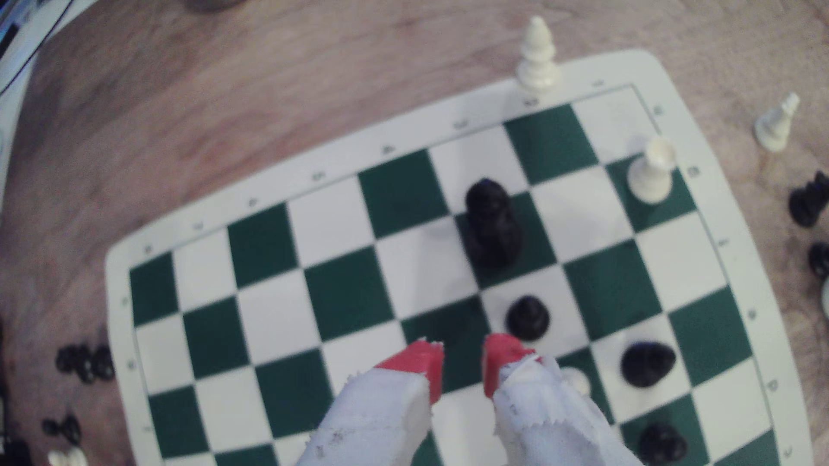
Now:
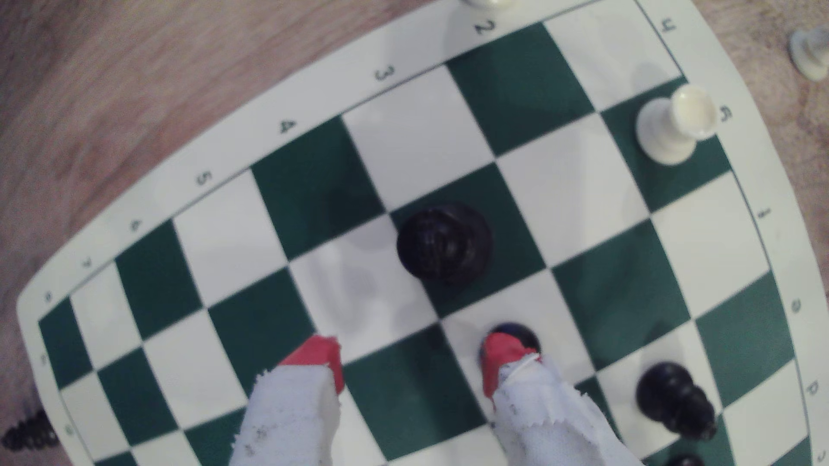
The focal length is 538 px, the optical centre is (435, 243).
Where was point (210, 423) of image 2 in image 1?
[282, 360]
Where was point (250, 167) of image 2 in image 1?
[357, 174]
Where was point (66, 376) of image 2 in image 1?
[146, 317]
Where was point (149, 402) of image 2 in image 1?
[228, 340]
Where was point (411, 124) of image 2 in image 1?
[476, 160]
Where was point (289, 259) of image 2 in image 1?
[376, 239]
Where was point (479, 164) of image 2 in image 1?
[517, 191]
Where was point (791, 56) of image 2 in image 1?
[755, 134]
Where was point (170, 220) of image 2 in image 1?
[284, 202]
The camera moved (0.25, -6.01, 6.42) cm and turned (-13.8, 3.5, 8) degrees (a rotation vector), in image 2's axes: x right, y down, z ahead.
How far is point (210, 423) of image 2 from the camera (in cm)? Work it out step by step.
Match in image 1: (282, 360)
Lens distortion: too large to triangulate
Depth by eye ~ 17.2 cm
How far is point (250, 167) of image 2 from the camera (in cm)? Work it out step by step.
Match in image 1: (357, 174)
Lens distortion: too large to triangulate
Depth by eye ~ 17.4 cm
